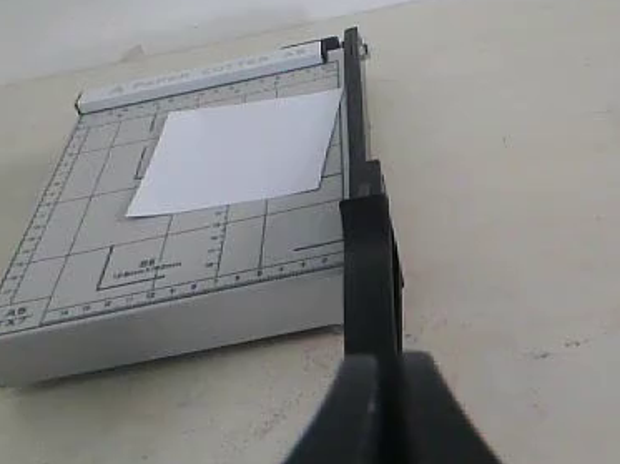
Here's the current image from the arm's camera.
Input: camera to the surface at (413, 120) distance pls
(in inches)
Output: 19.7
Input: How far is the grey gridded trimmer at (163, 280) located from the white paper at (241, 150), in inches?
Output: 4.0
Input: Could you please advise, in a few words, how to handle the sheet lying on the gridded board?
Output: Gently, without creasing it.
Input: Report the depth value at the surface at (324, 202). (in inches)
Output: 15.6
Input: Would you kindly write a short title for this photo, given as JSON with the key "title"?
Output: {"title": "White Sheet on a Gridded Paper Cutter"}
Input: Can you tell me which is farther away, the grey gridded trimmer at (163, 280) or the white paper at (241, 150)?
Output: white paper
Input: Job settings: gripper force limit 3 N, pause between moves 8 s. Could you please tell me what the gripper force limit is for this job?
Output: The gripper force limit is 3 N.
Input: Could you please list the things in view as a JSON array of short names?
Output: ["paper cutter", "sheet of white paper", "pale work surface", "black gripper"]
